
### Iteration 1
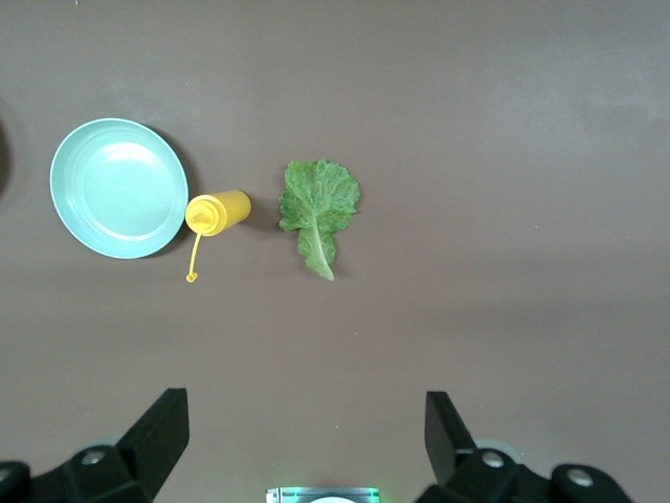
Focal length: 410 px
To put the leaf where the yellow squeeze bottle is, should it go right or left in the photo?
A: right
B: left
B
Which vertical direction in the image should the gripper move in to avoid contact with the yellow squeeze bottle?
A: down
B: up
A
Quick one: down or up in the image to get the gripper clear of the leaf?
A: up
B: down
B
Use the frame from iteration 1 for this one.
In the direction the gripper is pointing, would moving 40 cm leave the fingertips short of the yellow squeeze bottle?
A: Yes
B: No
B

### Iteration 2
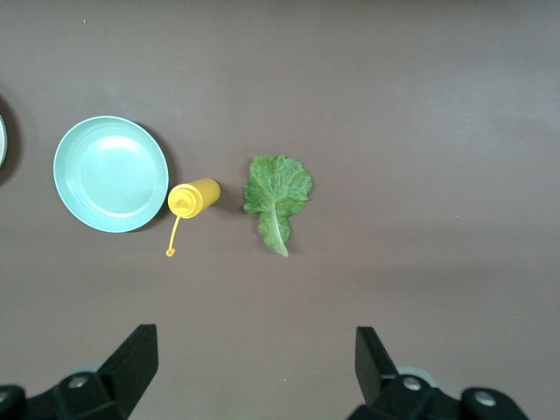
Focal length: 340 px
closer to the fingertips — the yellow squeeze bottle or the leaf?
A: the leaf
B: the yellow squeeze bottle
B
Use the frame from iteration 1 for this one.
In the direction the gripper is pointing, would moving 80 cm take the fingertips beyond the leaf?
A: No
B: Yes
B
